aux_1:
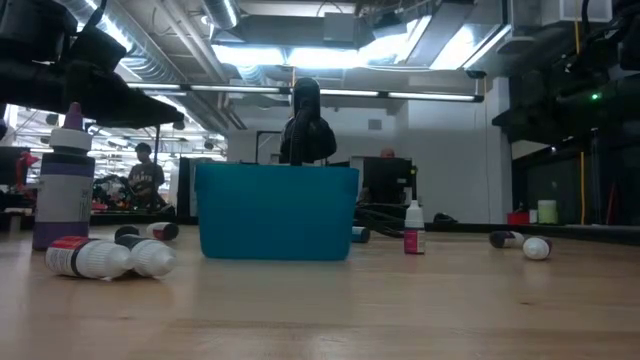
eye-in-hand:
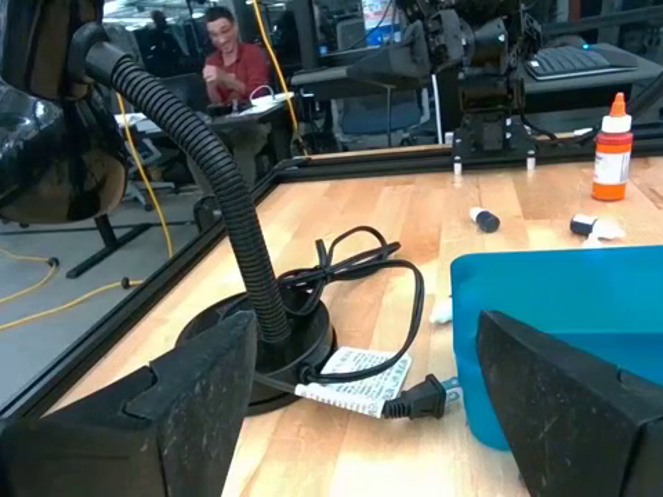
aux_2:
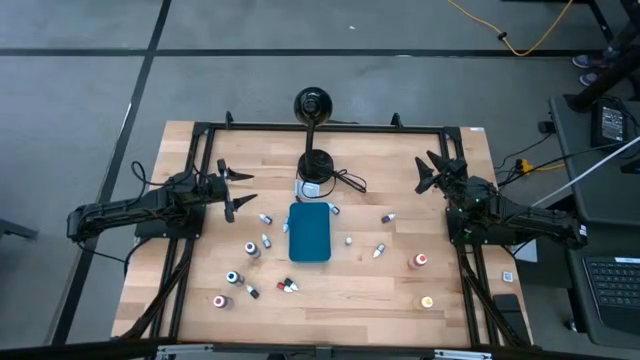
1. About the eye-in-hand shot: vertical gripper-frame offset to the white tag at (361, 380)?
To line the gripper up with the white tag at (361, 380) in its own frame, it must move 12.6 cm down.
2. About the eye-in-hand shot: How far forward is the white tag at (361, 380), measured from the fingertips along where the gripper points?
Looking down the gripper's axis, the fingertips are behind the white tag at (361, 380) by 15.5 cm.
